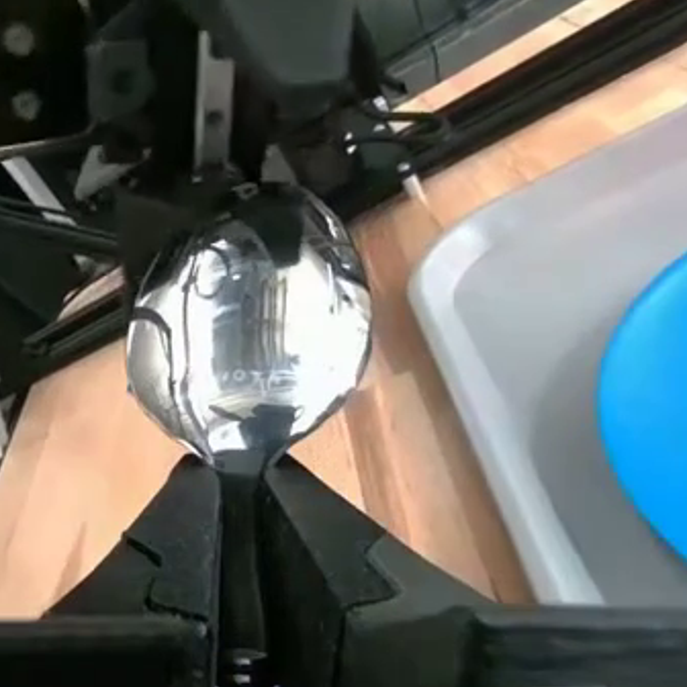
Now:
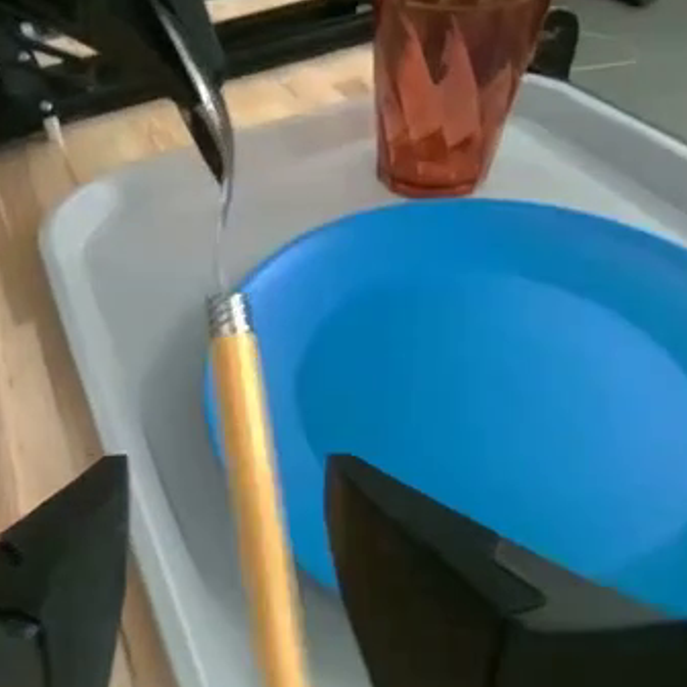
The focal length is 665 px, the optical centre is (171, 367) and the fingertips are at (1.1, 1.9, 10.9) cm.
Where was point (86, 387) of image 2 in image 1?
[463, 417]
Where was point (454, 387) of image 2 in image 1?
out of view
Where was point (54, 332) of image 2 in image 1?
[430, 373]
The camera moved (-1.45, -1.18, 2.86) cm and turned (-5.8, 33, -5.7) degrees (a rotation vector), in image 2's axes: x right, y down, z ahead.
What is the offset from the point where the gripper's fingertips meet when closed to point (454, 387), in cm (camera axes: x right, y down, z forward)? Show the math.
In image 1: out of view, so can't triangulate
Depth by eye ≈ 29.4 cm
Right of the camera = (x - centre x) × depth / focal length = (454 - 171) × 29.4 / 665 = 12.5 cm
Down from the camera = (y - centre y) × depth / focal length = (387 - 367) × 29.4 / 665 = 0.9 cm
From the fingertips = (right, down, depth) - fingertips = (12.5, 0.9, 29.4) - (1.1, 1.9, 10.9) = (11.4, -1.0, 18.5) cm
Between the fingers? no
